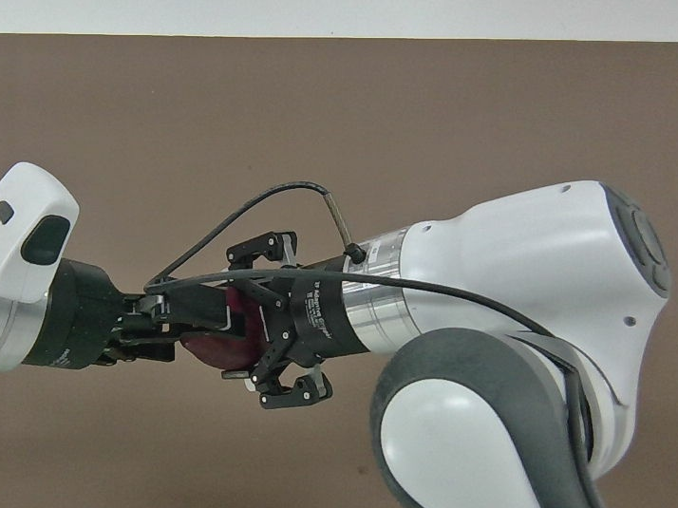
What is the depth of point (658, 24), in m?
0.941
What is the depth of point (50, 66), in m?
0.925
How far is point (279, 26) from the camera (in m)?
0.937
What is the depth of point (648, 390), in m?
0.865
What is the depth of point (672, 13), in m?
0.945
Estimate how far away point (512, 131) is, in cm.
92.2
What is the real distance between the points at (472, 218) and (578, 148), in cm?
63.4
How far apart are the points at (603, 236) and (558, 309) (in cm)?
4.6
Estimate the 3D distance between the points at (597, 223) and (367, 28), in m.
0.686
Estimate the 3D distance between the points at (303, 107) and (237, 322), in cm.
50.4
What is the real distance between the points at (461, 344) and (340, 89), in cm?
68.4
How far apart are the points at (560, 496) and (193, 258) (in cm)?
65.2
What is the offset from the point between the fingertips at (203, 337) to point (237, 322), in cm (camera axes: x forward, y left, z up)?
-4.1, -3.0, 1.5
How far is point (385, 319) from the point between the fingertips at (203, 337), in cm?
18.3
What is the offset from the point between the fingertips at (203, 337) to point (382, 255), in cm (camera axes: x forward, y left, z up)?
-12.6, -12.7, 6.3
